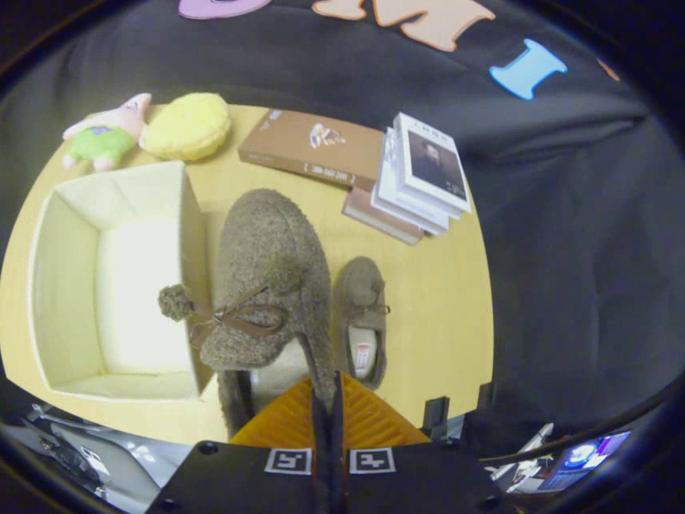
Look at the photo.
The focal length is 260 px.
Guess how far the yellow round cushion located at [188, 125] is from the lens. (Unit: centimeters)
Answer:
34.1 centimeters
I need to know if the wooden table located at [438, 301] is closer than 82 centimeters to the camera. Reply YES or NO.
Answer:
YES
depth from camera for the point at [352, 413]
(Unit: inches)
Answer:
3.7 inches
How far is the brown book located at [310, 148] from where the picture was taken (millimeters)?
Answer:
450 millimeters
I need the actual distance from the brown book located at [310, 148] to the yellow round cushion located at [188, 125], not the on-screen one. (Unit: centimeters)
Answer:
23.3 centimeters
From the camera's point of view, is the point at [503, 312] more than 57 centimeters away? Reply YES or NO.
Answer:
YES
